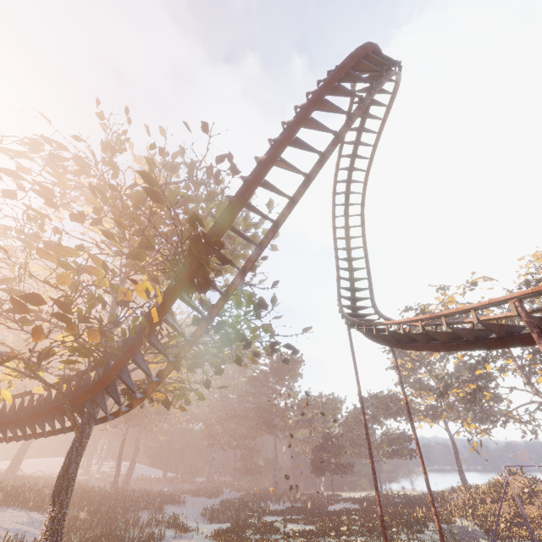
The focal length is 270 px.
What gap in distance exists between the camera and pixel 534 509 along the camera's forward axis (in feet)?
102

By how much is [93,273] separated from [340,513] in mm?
40214

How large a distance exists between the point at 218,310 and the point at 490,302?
7588mm

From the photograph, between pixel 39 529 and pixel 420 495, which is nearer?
pixel 39 529

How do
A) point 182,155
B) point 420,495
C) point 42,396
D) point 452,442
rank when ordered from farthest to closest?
point 452,442 → point 420,495 → point 182,155 → point 42,396

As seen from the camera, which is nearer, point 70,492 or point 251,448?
point 70,492

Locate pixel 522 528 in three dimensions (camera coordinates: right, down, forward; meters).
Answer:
(26.12, 26.73, 28.09)

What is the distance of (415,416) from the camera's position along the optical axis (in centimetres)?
5659

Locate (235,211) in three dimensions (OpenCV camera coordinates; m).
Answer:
(-1.08, -1.83, 8.33)

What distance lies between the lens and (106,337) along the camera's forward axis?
9.04 meters

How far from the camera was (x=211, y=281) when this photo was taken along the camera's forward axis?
8195 mm

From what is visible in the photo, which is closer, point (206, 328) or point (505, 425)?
point (206, 328)

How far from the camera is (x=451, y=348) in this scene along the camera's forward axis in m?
8.96

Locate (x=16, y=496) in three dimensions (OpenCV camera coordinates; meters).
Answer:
(-24.34, 21.59, 25.92)

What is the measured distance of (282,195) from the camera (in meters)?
8.52

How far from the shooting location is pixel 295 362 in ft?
209

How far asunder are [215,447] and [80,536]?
195 feet

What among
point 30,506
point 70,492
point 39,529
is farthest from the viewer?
point 30,506

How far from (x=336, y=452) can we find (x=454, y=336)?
142 feet

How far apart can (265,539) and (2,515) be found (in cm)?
2062

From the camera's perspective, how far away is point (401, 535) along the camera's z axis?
2344 cm

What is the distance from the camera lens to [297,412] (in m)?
63.9

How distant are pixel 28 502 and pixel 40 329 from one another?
1247 inches
